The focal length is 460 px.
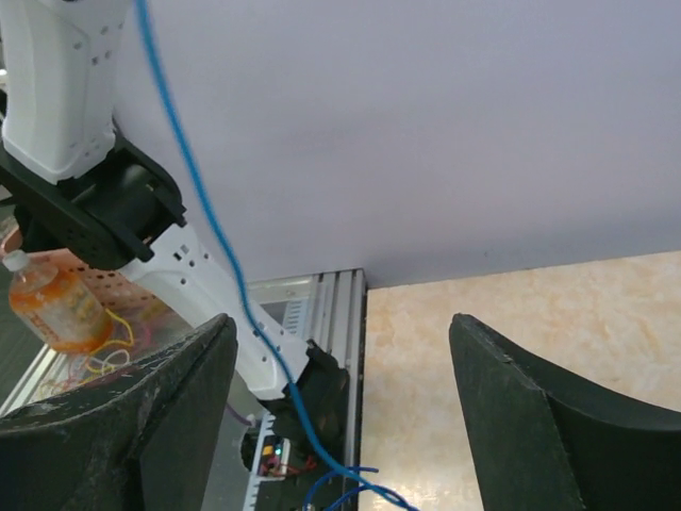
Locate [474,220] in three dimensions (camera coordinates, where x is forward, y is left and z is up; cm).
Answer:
(72.4, -21.2, 5.5)

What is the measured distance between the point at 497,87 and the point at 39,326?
77.0 centimetres

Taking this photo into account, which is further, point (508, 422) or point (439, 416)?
point (439, 416)

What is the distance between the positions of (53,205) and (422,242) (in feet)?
1.76

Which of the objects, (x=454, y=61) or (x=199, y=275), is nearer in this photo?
(x=199, y=275)

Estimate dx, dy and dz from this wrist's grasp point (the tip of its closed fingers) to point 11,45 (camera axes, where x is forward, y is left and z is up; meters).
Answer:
(0.145, 0.208, 0.153)

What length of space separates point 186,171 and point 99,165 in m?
0.32

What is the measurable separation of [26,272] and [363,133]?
56.1cm

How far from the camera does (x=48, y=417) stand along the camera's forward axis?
0.07 m

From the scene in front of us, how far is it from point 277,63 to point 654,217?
60.7 centimetres

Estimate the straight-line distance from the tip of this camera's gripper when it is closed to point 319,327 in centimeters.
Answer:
58.4

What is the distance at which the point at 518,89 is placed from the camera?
0.59 meters

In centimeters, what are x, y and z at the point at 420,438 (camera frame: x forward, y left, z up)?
(55.2, -9.8, -22.1)

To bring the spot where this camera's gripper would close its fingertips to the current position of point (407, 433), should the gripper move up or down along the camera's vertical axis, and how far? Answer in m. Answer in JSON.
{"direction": "down", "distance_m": 0.198}

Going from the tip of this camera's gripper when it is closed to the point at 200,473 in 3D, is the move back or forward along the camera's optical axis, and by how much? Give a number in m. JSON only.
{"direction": "back", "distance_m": 0.035}

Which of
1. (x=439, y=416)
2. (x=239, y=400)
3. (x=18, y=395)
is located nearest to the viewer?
(x=439, y=416)

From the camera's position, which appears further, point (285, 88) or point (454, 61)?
point (285, 88)

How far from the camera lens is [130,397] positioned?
82mm

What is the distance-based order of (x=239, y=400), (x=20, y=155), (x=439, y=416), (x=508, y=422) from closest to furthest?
(x=508, y=422), (x=20, y=155), (x=439, y=416), (x=239, y=400)

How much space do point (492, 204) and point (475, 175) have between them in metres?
0.06

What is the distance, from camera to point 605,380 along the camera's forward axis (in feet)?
1.79

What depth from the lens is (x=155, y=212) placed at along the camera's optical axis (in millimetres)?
411

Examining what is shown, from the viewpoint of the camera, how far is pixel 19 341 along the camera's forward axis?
2.18m

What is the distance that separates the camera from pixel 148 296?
0.84 m

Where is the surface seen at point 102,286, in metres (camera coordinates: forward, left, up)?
(0.811, 0.413, -0.055)

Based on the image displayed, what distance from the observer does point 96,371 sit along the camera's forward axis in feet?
2.47

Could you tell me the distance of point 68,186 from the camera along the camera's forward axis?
1.218 feet
